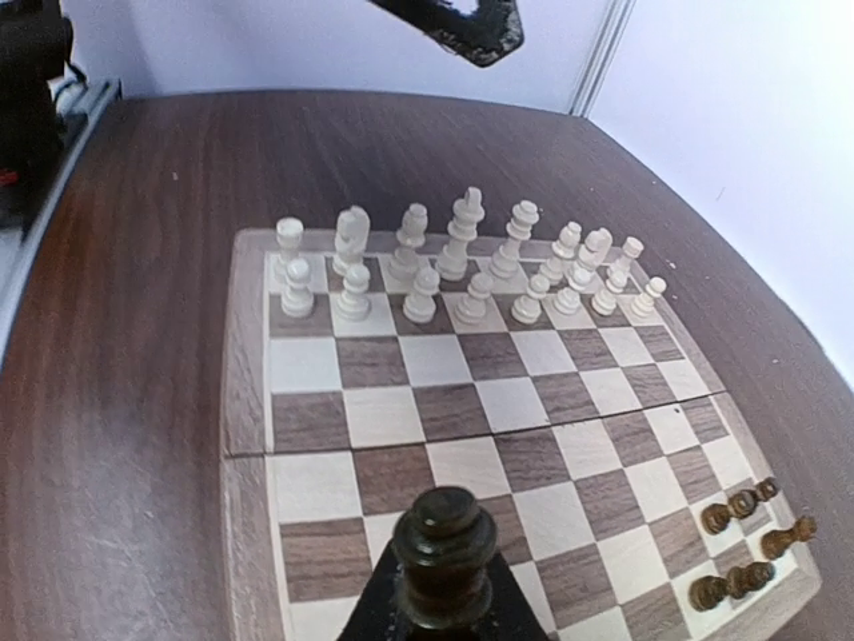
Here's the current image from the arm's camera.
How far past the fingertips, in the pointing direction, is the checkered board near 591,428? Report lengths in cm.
10.5 cm.
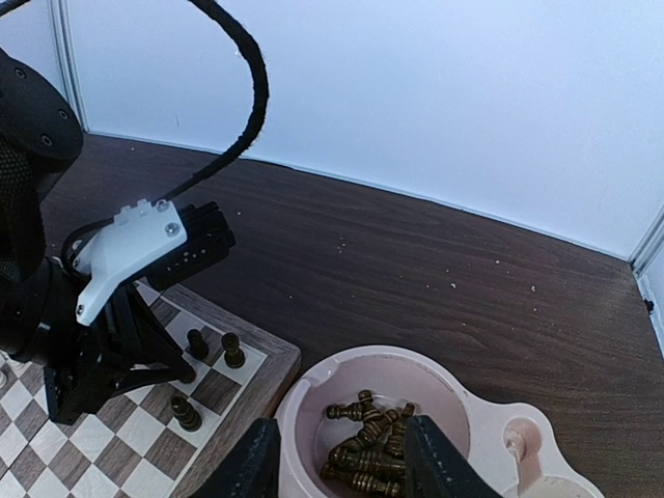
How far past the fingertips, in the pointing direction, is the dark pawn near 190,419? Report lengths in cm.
7.9 cm.
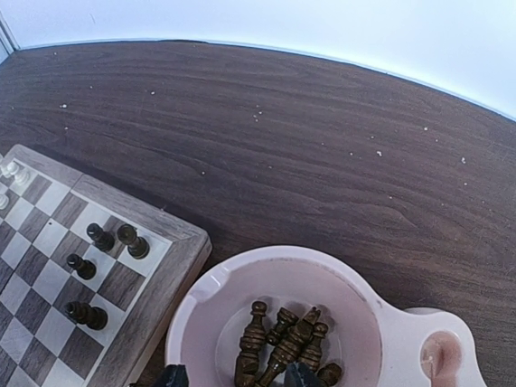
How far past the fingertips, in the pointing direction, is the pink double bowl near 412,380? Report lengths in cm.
2.9 cm.
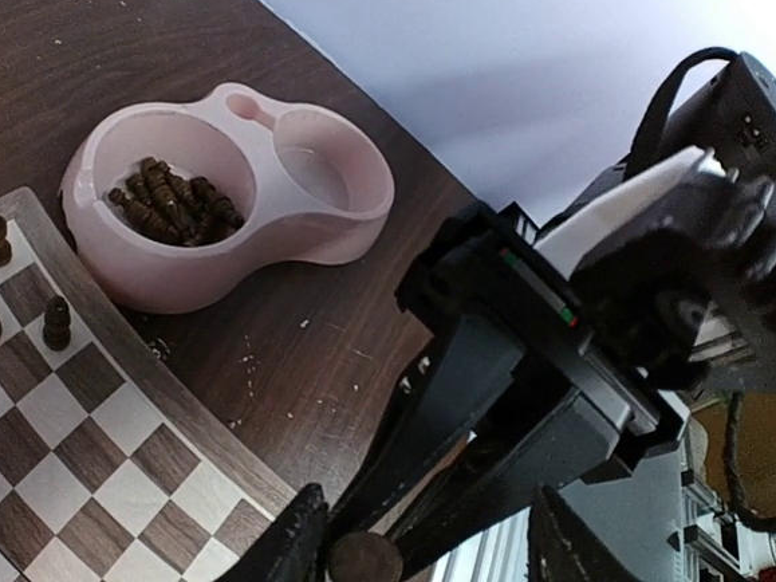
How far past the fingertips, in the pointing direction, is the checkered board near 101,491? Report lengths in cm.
4.4 cm.
